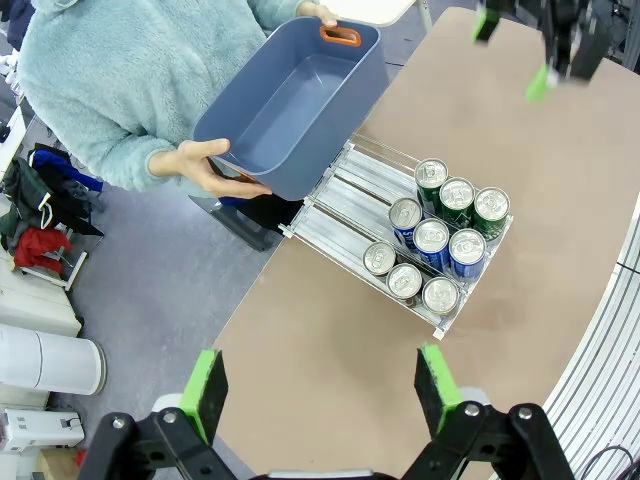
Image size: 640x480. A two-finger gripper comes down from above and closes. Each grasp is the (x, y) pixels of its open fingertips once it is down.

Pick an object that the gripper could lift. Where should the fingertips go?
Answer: [[380, 289], [407, 259]]

